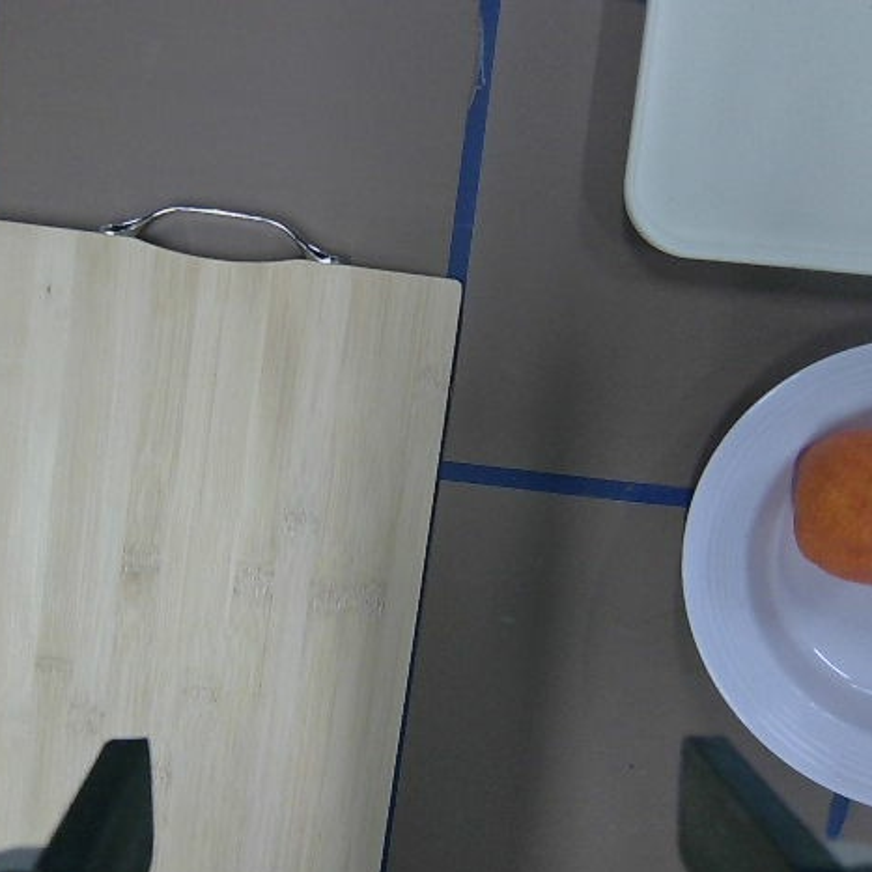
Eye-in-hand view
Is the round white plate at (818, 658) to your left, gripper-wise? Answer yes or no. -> No
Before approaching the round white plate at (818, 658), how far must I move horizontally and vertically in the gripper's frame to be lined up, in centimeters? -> Right by 23.3 cm, down by 8.2 cm
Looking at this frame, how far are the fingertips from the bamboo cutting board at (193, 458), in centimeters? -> 28.8 cm
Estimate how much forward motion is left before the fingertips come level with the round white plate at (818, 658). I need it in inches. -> 11.1 in
